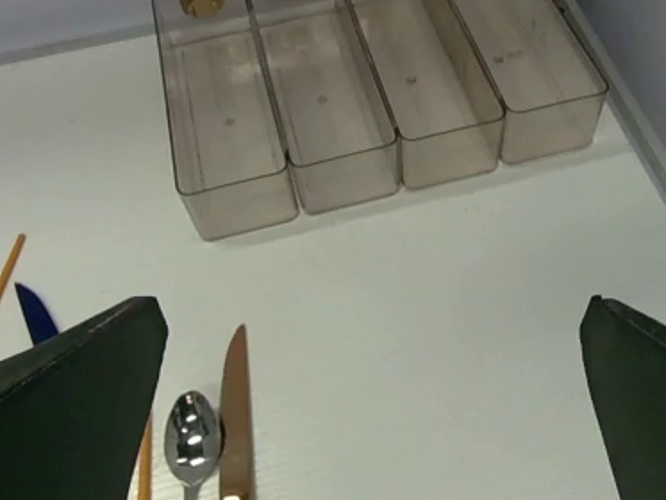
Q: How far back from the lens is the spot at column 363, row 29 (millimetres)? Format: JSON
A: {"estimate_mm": 625}
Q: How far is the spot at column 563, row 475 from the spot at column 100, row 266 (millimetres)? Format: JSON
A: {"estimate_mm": 345}
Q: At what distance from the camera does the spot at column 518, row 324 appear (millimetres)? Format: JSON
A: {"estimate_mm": 463}
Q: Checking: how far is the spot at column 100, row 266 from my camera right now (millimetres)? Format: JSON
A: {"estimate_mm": 522}
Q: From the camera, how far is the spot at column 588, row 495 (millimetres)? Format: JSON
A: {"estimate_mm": 403}
